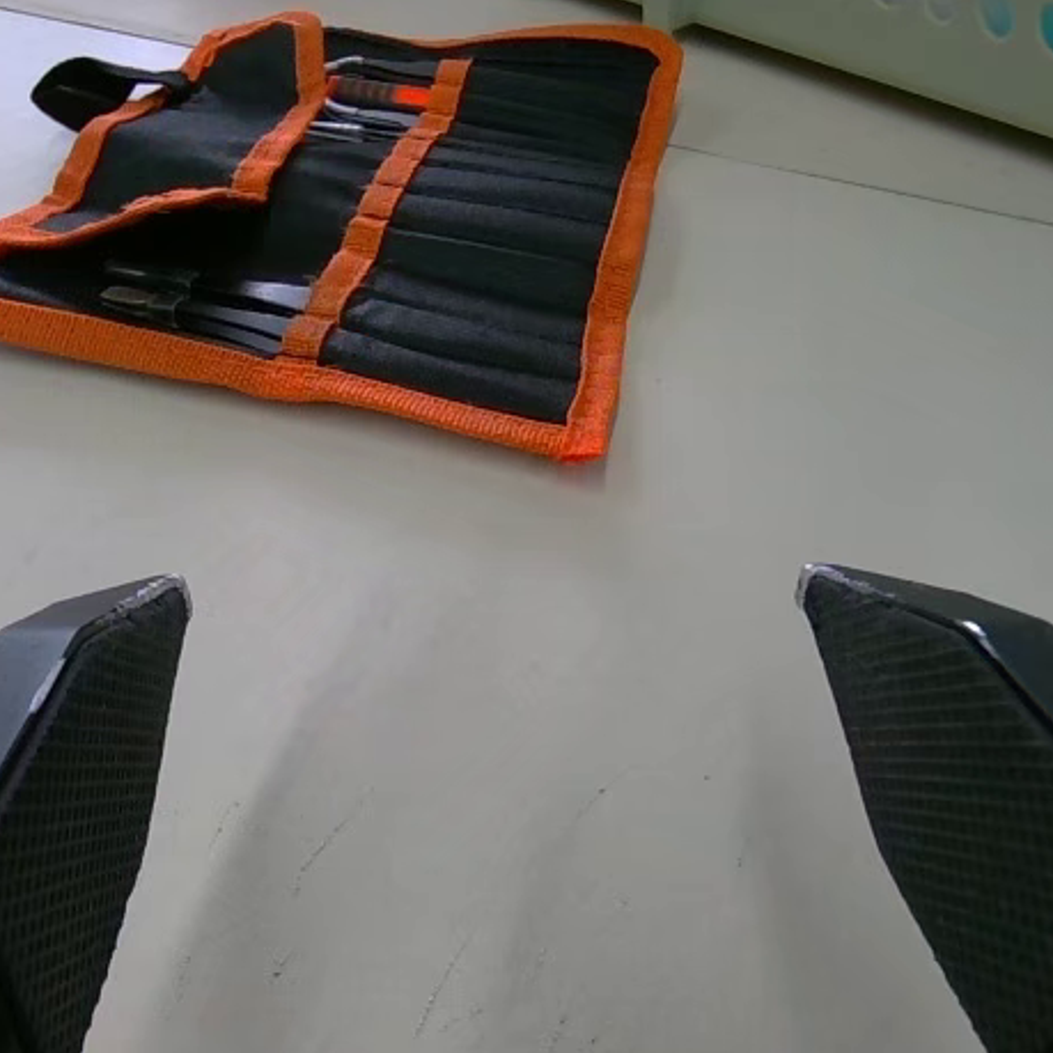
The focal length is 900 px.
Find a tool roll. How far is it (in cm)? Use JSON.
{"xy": [331, 212], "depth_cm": 21.4}
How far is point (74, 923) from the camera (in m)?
0.070
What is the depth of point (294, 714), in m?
0.138
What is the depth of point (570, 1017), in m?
0.110
